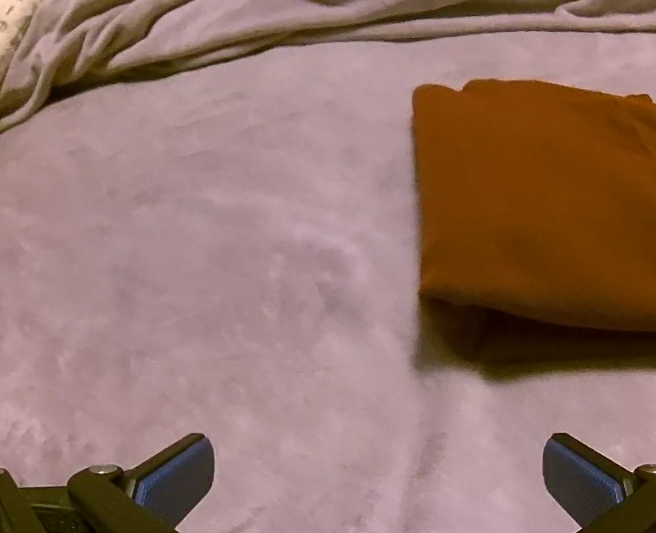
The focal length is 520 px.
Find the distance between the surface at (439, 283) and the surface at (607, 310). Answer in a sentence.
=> The direct distance between the surface at (439, 283) and the surface at (607, 310) works out to 9.0 cm.
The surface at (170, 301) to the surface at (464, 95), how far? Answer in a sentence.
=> The surface at (170, 301) and the surface at (464, 95) are 29.4 cm apart.
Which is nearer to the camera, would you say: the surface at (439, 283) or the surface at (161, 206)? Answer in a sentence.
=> Of the surface at (439, 283) and the surface at (161, 206), the shallower in depth is the surface at (439, 283).
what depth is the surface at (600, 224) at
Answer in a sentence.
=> The photo places the surface at (600, 224) at a depth of 26.5 cm.
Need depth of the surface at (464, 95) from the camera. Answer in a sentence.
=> The camera is separated from the surface at (464, 95) by 42.5 cm.
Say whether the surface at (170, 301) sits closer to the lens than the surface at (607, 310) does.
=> No.
